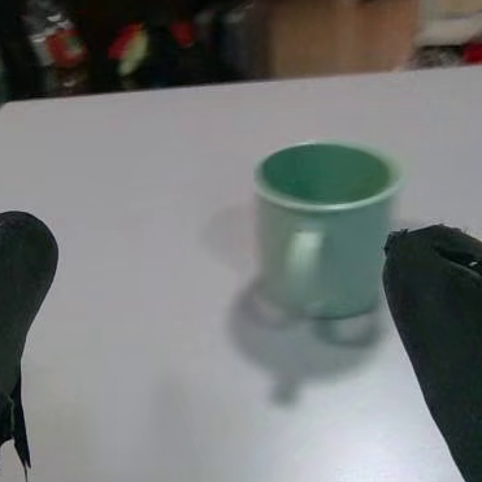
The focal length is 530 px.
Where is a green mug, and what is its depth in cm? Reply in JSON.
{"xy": [324, 192], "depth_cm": 32.3}
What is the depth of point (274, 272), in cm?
31.4
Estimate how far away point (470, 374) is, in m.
0.075
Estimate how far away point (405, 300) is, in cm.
9.3
